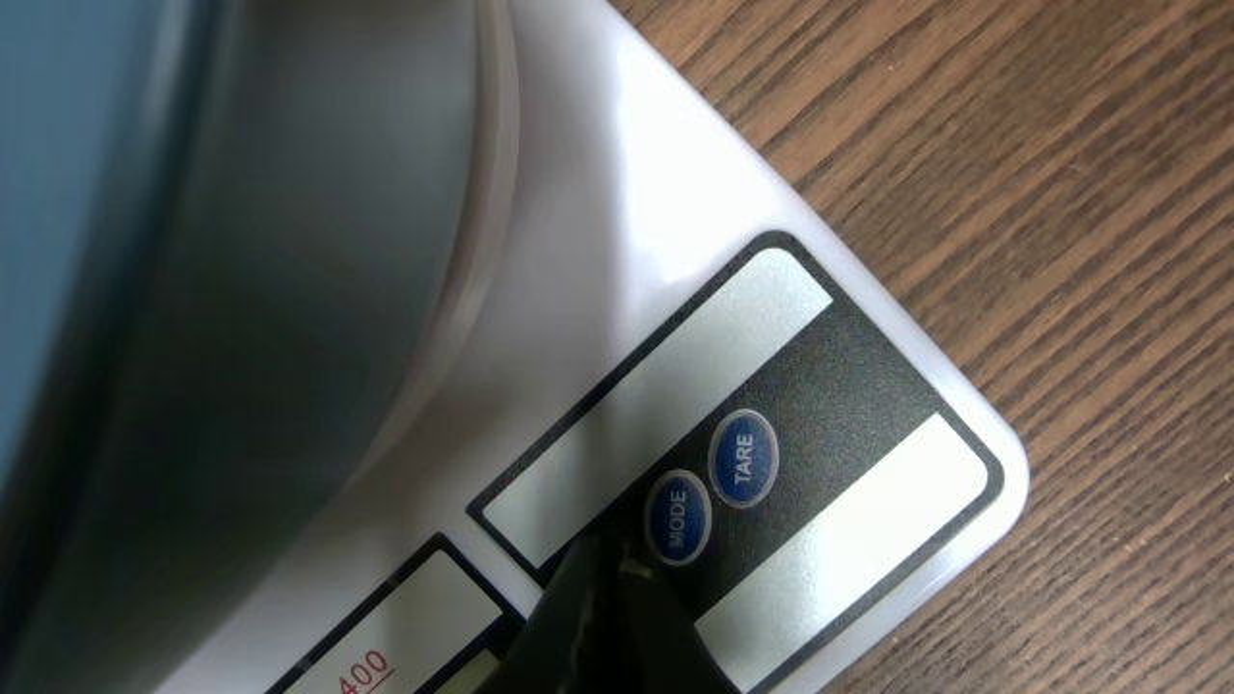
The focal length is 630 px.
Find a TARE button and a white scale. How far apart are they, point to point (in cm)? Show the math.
TARE button: pixel (743, 465), depth ≈ 10.0 cm
White scale: pixel (648, 307), depth ≈ 9.9 cm
Difference across the image ≈ 2.9 cm
Depth difference = 10.0 - 9.9 = 0.1 cm
Straight-line distance = sqrt(difference across the image^2 + depth difference^2) = sqrt(2.9^2 + 0.1^2) = 2.9 cm
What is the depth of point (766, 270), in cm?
9.7
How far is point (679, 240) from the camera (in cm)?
9.8
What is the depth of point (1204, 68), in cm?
10.8
